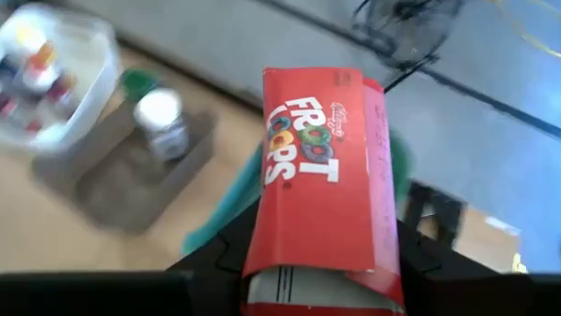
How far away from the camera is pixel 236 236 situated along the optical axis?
0.074 m

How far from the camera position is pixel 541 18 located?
2.161 metres

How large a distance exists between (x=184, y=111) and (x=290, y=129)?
0.450 meters

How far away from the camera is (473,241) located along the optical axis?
0.463 meters

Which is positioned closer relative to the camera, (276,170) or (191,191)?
(276,170)

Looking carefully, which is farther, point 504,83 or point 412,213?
point 504,83

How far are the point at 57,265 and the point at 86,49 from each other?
338 millimetres

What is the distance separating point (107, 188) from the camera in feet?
1.415

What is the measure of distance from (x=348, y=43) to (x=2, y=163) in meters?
1.684

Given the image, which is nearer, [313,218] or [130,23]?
[313,218]

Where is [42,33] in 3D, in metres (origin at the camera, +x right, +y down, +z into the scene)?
(-0.373, -0.195, 0.479)

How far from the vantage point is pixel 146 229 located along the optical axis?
1.364ft

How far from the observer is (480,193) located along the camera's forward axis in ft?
4.898

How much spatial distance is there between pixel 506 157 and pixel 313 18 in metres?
1.319

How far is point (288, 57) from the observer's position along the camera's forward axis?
1655 mm

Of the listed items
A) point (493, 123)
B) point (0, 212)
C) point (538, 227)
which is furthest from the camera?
point (493, 123)

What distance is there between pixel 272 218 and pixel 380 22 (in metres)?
1.824

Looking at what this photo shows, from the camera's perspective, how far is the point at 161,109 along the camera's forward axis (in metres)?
0.369

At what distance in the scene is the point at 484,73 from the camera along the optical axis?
1.848 metres

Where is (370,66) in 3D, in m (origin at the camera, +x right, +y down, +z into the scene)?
(0.501, -0.512, 1.706)

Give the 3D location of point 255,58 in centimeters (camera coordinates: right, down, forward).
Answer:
(-13.5, -52.4, 162.0)

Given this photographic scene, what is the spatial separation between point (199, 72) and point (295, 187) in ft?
1.628

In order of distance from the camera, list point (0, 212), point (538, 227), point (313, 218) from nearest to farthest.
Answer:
point (313, 218), point (0, 212), point (538, 227)
